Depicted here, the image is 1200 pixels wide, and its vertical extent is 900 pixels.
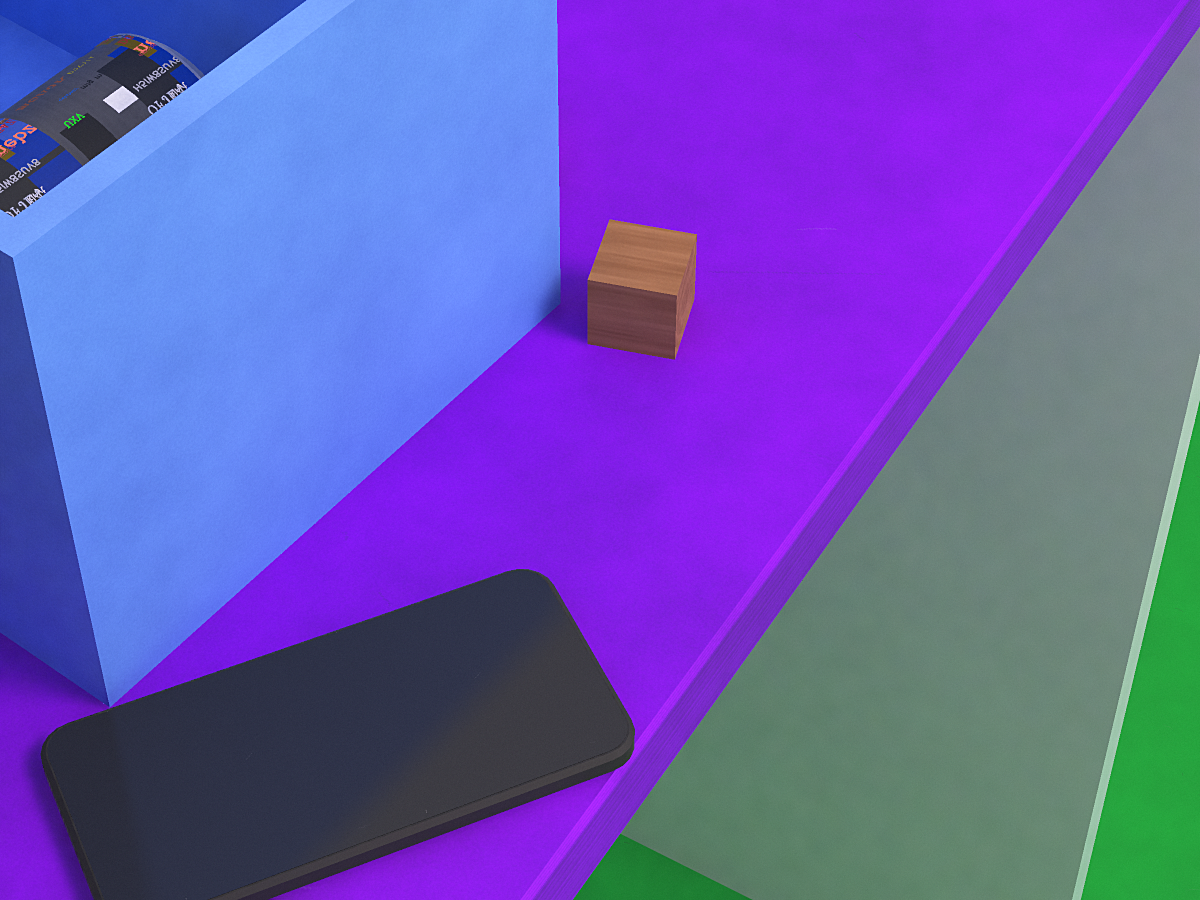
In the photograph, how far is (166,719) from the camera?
2.420ft

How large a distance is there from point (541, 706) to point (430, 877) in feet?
0.189

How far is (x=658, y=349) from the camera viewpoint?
2.753 ft

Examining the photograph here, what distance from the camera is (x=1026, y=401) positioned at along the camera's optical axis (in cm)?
127.8

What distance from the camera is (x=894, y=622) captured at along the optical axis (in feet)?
4.731

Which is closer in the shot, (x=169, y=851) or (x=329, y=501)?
(x=169, y=851)

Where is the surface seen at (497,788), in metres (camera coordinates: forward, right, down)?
(0.723, -0.027, 0.089)

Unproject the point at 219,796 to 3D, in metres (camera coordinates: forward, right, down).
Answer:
(0.721, -0.100, 0.091)

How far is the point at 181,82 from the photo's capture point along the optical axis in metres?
0.828

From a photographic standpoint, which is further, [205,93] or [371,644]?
[371,644]

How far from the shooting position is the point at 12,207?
0.790m

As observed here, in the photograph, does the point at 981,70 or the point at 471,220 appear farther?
the point at 981,70

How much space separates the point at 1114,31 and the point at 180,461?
0.396 meters

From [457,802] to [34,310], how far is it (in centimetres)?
17.6

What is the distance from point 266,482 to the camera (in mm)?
763

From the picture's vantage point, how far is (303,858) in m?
0.708

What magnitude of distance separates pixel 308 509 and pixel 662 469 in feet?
0.346
